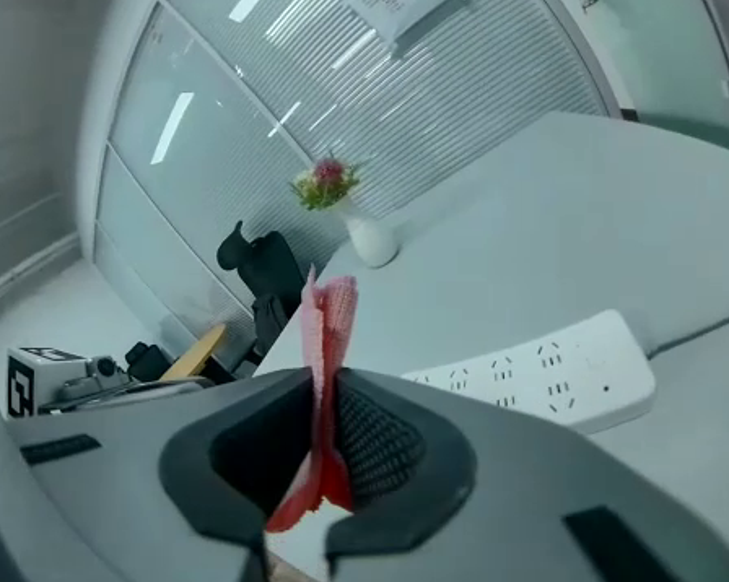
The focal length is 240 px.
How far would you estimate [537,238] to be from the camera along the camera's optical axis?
1.091ft

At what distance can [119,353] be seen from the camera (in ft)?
7.532

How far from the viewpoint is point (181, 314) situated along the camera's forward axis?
2.063 m

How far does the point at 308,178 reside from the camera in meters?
0.523

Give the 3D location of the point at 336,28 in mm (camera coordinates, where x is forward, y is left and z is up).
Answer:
(588, 67, 951)

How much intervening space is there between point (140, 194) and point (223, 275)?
910 millimetres

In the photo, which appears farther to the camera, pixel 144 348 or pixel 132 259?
pixel 144 348

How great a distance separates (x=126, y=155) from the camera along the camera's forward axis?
1069 millimetres

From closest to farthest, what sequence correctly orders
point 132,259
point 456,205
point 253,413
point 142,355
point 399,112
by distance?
point 253,413 → point 456,205 → point 399,112 → point 132,259 → point 142,355

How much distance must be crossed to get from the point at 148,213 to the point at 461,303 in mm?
2083

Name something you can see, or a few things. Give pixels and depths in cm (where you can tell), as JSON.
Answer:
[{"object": "cloth", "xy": [326, 376], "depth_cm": 10.4}, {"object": "power strip", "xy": [545, 373]}]

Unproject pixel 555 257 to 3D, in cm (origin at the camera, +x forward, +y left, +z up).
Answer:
(28.8, -25.3, 3.5)

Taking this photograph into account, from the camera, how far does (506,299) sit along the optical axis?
30.5 centimetres

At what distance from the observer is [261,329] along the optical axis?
1220 millimetres

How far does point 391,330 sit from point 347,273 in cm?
39.3

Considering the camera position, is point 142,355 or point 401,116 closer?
point 401,116

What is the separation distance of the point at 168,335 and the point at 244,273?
2.239 metres

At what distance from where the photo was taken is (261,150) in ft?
3.108
